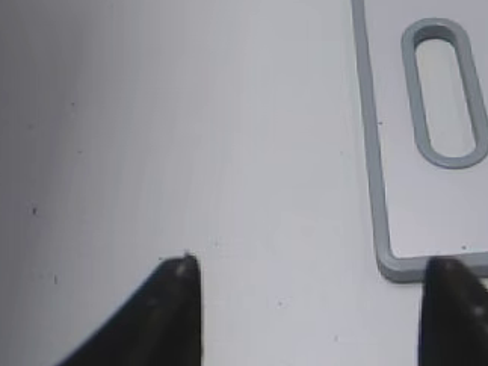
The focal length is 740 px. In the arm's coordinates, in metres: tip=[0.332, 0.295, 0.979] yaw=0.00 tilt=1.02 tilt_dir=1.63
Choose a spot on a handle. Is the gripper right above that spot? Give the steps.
Handle: pixel (431, 29)
Spot straight below the gripper: below the picture
Error right in the picture ~ 0.058 m
Error up in the picture ~ 0.263 m
Picture right, in the arm's axes = (cos(yaw), sin(yaw)) = (cos(0.00), sin(0.00)) = (1.000, 0.000)
Picture up, in the arm's axes = (-sin(yaw), cos(yaw)) = (0.000, 1.000)
Move = error right * picture right + error up * picture up = 0.058 * (1.000, 0.000) + 0.263 * (0.000, 1.000) = (0.058, 0.263) m
Target = tip + move = (0.332, 0.295) + (0.058, 0.263) = (0.390, 0.558) m
Distance to move = sqrt(0.058**2 + 0.263**2) = 0.269 m
Lined up (within 0.02 m)? 0.269 >= 0.02, so no
